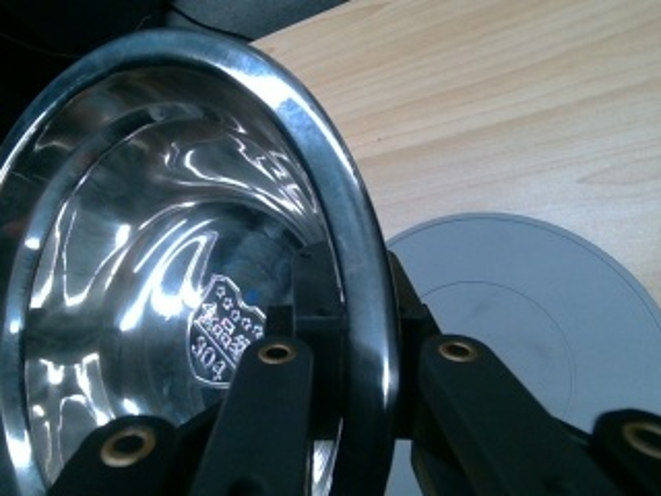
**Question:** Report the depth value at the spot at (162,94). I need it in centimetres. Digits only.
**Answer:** 12.9

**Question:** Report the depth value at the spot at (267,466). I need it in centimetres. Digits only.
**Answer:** 5.1

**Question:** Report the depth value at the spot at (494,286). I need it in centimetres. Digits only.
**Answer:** 22.6

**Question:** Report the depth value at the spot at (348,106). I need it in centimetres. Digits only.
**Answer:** 30.3

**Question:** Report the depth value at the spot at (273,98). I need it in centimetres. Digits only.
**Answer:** 8.8

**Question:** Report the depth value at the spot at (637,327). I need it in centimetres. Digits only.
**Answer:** 19.8

